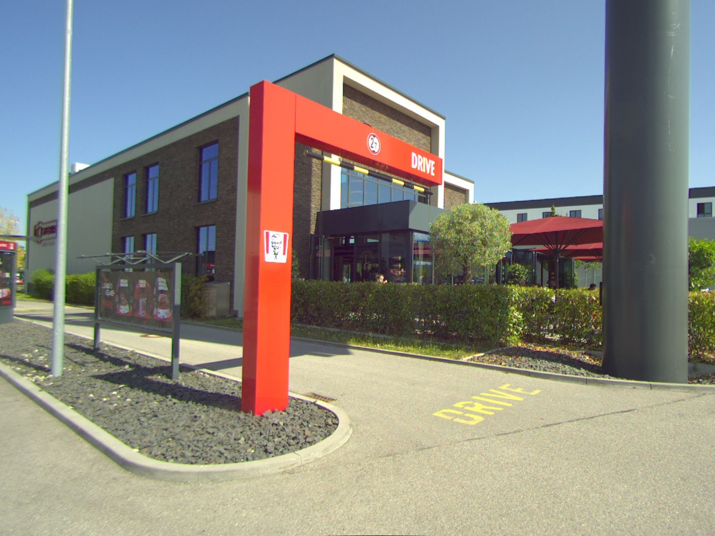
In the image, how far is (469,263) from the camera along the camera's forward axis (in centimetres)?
1109

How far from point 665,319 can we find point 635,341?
21.1 inches

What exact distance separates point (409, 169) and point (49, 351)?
667cm

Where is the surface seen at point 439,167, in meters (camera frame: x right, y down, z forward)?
(1.29, -1.51, 6.81)

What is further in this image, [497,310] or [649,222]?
[497,310]

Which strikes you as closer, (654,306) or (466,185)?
(654,306)

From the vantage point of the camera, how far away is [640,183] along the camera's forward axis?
21.8 ft

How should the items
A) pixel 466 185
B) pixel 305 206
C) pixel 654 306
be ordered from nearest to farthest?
pixel 654 306 → pixel 305 206 → pixel 466 185

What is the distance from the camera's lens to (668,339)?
648 cm

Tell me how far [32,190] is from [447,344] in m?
35.7

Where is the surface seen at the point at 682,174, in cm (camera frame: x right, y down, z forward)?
(501, -139, 654)

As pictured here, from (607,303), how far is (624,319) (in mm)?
376

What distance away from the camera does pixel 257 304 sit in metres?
4.37

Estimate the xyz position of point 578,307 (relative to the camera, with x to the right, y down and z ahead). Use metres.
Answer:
(4.64, 0.79, 8.99)

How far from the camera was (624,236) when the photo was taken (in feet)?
22.1

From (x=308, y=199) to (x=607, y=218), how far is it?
11.6 metres

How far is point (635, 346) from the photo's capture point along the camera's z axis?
261 inches

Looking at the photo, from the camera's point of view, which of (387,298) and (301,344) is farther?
(387,298)

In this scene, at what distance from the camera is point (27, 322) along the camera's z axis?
12246 mm

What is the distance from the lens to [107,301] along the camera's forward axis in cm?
798

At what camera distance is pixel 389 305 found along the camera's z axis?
33.5ft

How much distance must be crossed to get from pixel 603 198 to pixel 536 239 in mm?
8392

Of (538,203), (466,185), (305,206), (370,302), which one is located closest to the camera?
(370,302)
